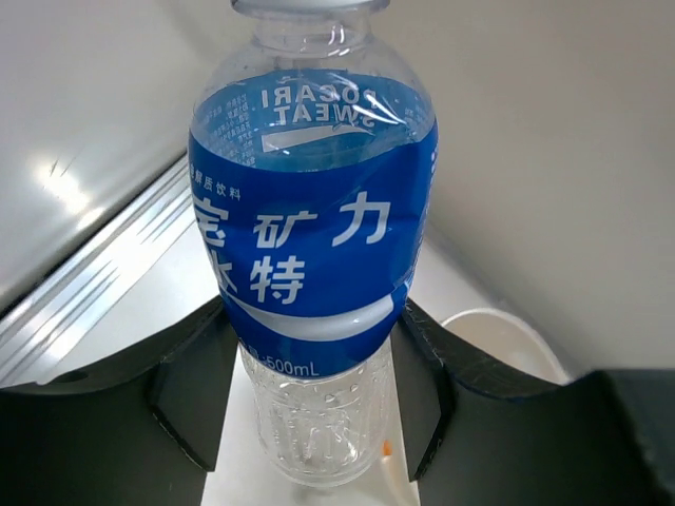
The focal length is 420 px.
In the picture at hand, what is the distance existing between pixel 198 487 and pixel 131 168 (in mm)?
432

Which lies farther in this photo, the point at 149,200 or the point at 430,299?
the point at 430,299

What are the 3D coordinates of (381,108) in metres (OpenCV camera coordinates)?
(0.013, -0.038, 0.105)

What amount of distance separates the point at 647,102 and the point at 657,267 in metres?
0.239

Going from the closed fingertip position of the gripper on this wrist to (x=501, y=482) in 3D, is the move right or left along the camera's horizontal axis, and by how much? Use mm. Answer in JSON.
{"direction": "right", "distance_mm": 23}

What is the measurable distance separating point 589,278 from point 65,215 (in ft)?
2.242

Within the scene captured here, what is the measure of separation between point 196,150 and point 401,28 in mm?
467

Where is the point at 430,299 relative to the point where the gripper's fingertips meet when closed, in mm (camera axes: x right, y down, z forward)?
(164, 50, 499)

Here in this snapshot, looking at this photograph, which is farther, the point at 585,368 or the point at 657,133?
the point at 585,368

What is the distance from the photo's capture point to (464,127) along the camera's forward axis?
537 mm

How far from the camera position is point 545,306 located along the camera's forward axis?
0.704 metres

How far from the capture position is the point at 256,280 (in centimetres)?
10.8

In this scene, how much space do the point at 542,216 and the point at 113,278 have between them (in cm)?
55.7

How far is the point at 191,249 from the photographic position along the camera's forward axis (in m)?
0.509

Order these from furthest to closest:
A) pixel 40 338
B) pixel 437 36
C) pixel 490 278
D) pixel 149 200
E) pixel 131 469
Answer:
pixel 490 278
pixel 149 200
pixel 437 36
pixel 40 338
pixel 131 469

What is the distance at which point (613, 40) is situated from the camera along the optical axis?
15.16 inches

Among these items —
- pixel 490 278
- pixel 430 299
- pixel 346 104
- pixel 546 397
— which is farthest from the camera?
pixel 490 278

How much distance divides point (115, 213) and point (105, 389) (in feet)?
1.579

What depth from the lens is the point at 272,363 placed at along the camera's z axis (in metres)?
0.124

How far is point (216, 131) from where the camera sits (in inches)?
4.06

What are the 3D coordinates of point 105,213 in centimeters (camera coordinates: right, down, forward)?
(-25.4, -5.0, 46.8)

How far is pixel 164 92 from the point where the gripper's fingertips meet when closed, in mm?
341

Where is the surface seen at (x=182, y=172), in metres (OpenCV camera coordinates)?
(-0.190, -0.110, 0.536)

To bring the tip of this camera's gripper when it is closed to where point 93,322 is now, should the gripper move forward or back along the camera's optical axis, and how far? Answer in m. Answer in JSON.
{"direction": "forward", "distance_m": 0.292}

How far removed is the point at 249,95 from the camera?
0.354 feet

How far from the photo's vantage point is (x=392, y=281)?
11.5 centimetres

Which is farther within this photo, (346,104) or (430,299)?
(430,299)
